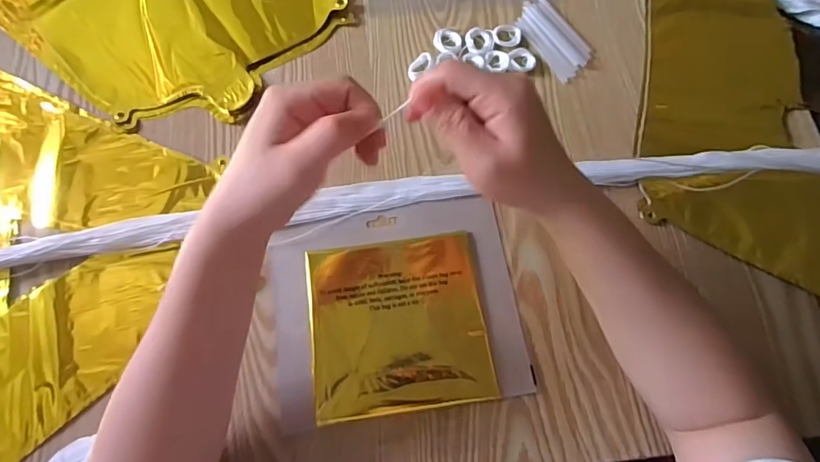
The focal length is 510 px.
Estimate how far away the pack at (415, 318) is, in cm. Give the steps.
Edge pixels: (311, 342), (484, 318)
Physical size ≈ 13.9 cm
Size in pixels = sqrt((484 - 311)^2 + (342 - 318)^2) = 175 px
Distance = focal length * physical size / size in pixels = 510 * 13.9 / 175 = 40.5 cm
